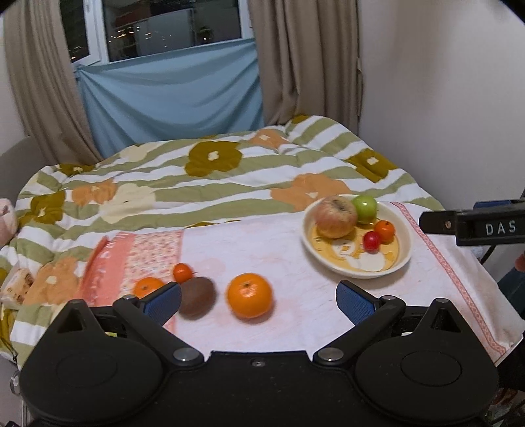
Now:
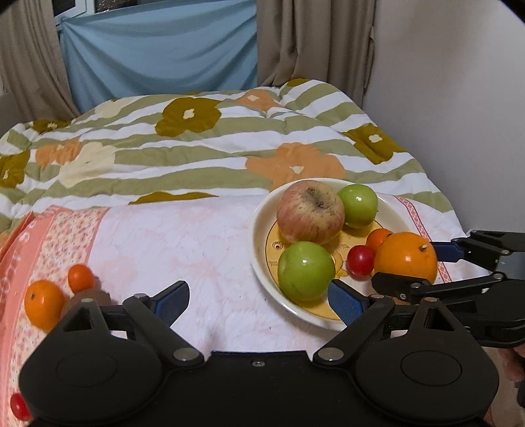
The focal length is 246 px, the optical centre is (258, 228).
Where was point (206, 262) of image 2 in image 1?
[273, 255]
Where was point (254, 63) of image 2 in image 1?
[258, 104]
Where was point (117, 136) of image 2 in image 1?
[150, 177]
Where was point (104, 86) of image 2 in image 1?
[124, 132]
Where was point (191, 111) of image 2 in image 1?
[215, 153]
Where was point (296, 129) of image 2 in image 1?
[307, 162]
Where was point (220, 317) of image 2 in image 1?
[290, 284]
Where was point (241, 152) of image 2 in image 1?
[264, 185]
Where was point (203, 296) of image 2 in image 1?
[276, 274]
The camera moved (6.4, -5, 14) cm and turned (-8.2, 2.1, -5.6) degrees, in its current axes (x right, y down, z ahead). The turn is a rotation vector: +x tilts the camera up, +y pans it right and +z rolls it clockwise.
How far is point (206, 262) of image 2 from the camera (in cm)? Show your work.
Same point in image 1: (273, 255)
Lens distortion: small
Without the rotation = (273, 255) rotated by (8.2, -2.1, 5.6) degrees = (263, 221)
Shift in x = 263 − 206 = 57 px
Pixels from centre = 263 − 258 = 5 px
Depth = (focal length × move right − pixels from centre × move ahead) / shift = (246 × 6.4 − 5 × 14) / 57 = (1574.4 − 70) / 57 = 1504.4 / 57 = 26.4 cm
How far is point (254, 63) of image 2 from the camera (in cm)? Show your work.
Same point in image 1: (258, 104)
Lens distortion: too large to triangulate
Depth ≈ 118.5 cm
